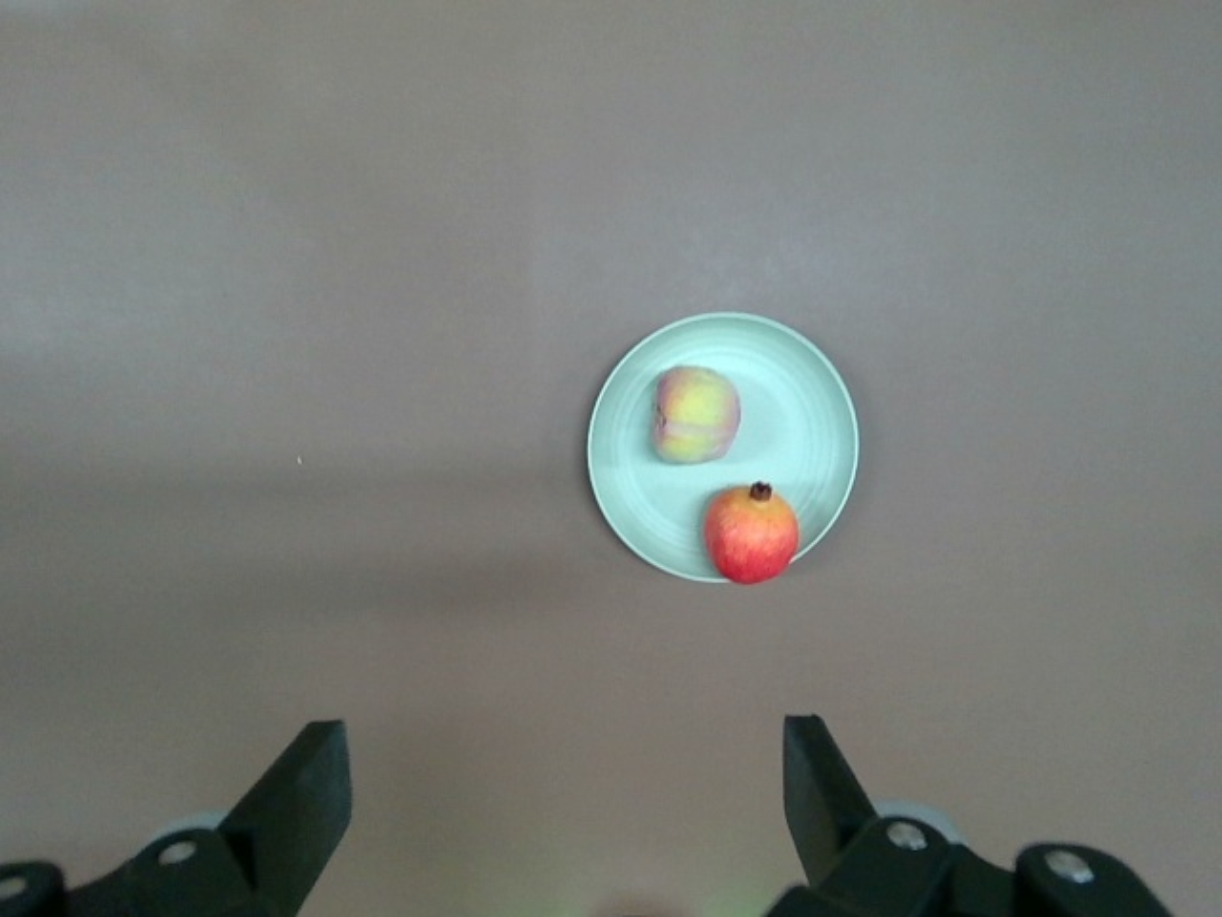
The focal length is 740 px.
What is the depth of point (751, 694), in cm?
67.1
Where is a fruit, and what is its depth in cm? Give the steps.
Location: (749, 520)
Opposite edges: (740, 487), (763, 580)
Apparent size = sqrt((763 - 740)^2 + (580 - 487)^2) = 96 px
Real size: about 7.6 cm
Distance = focal length * real size / apparent size = 740 * 7.6 / 96 = 58.6 cm
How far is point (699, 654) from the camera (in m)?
0.67
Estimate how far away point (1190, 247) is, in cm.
60.8
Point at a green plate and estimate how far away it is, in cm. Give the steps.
Location: (795, 444)
Opposite edges: (591, 487), (849, 403)
Apparent size = sqrt((849 - 591)^2 + (487 - 403)^2) = 271 px
Real size: about 22.8 cm
Distance = focal length * real size / apparent size = 740 * 22.8 / 271 = 62.3 cm
